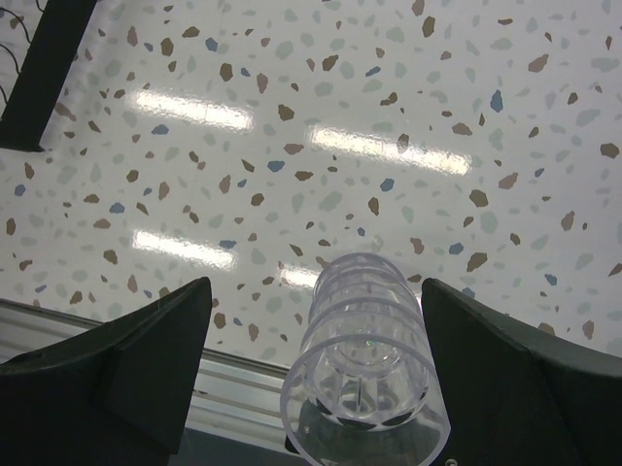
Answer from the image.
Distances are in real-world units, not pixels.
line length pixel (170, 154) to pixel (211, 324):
0.197 m
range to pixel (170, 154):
0.423 m
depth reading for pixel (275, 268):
0.426 m
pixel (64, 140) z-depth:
0.431 m
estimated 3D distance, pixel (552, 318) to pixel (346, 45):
0.363 m
